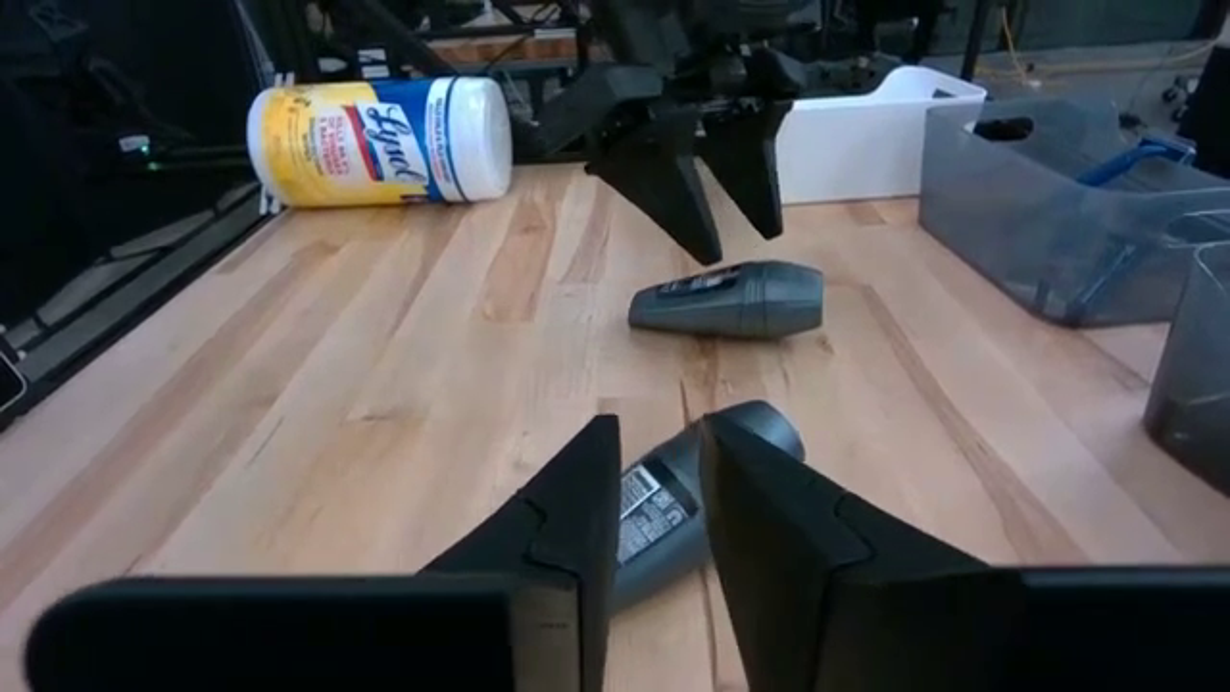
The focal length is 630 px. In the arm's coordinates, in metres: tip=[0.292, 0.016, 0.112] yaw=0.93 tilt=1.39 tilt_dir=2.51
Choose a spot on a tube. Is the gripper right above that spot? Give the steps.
Tube: pixel (664, 504)
Spot straight below the gripper: below the picture
Gap right in the picture ≈ -0.001 m
Gap up in the picture ≈ 0.074 m
Picture right, in the arm's axes = (cos(yaw), sin(yaw)) = (cos(0.93), sin(0.93)) = (0.598, 0.802)
Picture up, in the arm's axes = (-sin(yaw), cos(yaw)) = (-0.802, 0.598)
Move = gap right · picture right + gap up · picture up = -0.001 · (0.598, 0.802) + 0.074 · (-0.802, 0.598) = (-0.060, 0.043) m
New position = tip + move = (0.292, 0.016) + (-0.060, 0.043) = (0.232, 0.059) m
Length of the move = √((-0.060)² + 0.043²) = 0.074 m
Lined up (within 0.02 m)? 0.074 ≥ 0.02, so no
